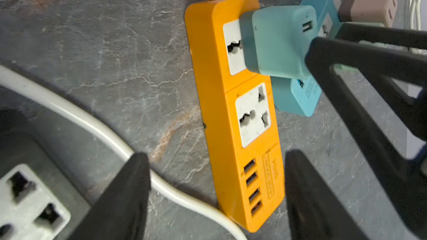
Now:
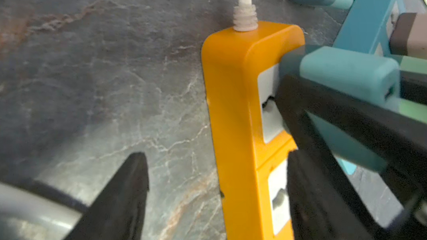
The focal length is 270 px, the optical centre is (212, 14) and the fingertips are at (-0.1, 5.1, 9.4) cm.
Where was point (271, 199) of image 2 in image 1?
[238, 118]
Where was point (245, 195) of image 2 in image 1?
[216, 119]
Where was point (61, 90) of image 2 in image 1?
[81, 34]
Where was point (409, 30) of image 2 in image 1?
[352, 2]
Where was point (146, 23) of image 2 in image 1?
out of view
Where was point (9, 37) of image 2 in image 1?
out of view
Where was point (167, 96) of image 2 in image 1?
[155, 47]
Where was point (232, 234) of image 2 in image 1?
[213, 157]
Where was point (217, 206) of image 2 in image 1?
[199, 135]
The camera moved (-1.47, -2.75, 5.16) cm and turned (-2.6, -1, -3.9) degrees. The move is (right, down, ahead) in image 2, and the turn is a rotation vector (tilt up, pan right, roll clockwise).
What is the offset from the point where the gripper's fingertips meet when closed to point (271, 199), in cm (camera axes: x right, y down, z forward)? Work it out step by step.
Same point in image 1: (238, 118)
Lens distortion: small
Corrected for the turn = (238, 118) rotated by (2.6, 1, 3.9) degrees = (236, 106)
Shift in y = 106 − 199 = -93 px
Pixels from centre = 106 − 14 = 92 px
Depth = (focal length × move down − pixels from centre × move ahead) / shift = (270 × (-2.75) − 92 × 5.16) / (-93) = (-742.5 − 474.72) / (-93) = -1217.22 / (-93) = 13.1 cm
Right of the camera ≈ 2.9 cm
Down from the camera ≈ 8.4 cm
Offset = (right, down, depth) − fingertips = (2.9, 8.4, 13.1) − (-0.1, 5.1, 9.4) = (3.0, 3.3, 3.7) cm
Between the fingers? no
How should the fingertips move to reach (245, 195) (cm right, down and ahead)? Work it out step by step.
Same point in image 1: (216, 119)
Lens distortion: small
Corrected for the turn = (216, 119) rotated by (2.6, 1, 3.9) degrees = (214, 105)
Shift in y = 105 − 195 = -90 px
Pixels from centre = 105 − 14 = 91 px
Depth = (focal length × move down − pixels from centre × move ahead) / shift = (270 × (-2.75) − 91 × 5.16) / (-90) = (-742.5 − 469.56) / (-90) = -1212.06 / (-90) = 13.5 cm
Right of the camera ≈ 1.6 cm
Down from the camera ≈ 8.5 cm
Offset = (right, down, depth) − fingertips = (1.6, 8.5, 13.5) − (-0.1, 5.1, 9.4) = (1.7, 3.4, 4.1) cm
Between the fingers? no
